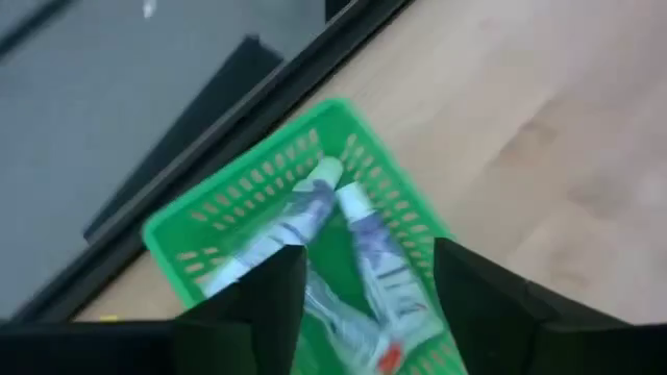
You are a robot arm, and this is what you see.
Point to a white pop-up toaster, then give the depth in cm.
Not in view
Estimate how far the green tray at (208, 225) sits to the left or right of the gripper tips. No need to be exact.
Left by 7 cm
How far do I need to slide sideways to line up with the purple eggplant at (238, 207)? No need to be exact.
Purple eggplant not visible
